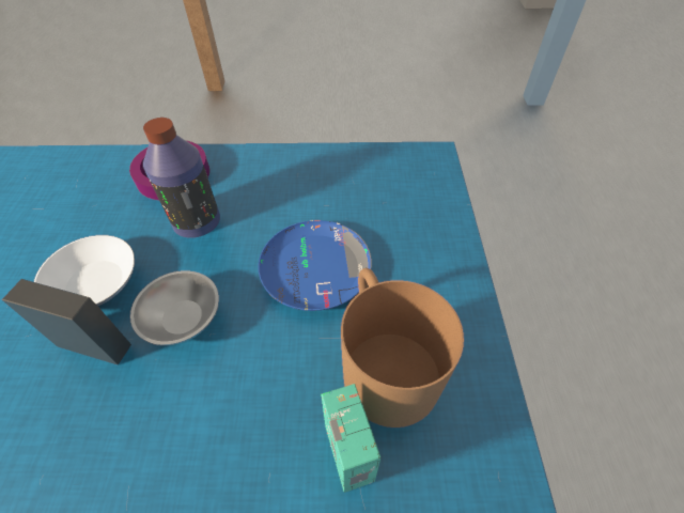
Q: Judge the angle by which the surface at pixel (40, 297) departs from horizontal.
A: 0 degrees.
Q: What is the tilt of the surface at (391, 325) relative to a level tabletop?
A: 89 degrees.
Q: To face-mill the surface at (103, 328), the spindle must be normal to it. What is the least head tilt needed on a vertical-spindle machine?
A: 90 degrees.
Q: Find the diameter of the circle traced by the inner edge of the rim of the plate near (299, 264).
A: 0.129 m.
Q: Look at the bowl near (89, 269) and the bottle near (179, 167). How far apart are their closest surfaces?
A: 0.056 m.
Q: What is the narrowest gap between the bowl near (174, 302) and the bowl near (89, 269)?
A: 0.026 m.
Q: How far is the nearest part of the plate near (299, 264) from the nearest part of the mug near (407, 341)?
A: 0.018 m.
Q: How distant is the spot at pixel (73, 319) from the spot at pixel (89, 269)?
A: 0.163 m.
